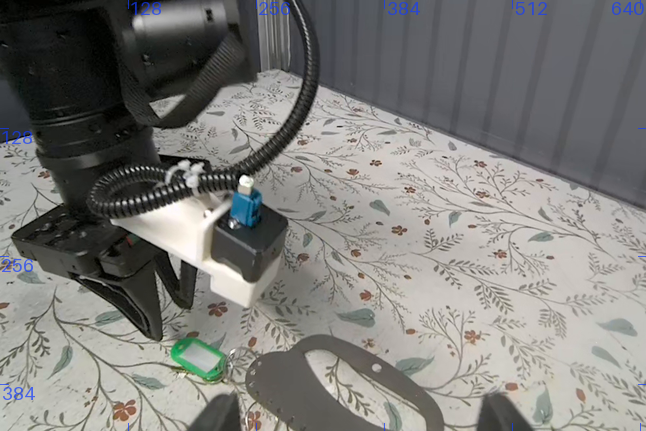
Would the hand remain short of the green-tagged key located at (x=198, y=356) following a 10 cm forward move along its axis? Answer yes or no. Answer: Yes
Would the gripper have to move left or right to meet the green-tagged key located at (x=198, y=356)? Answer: Left
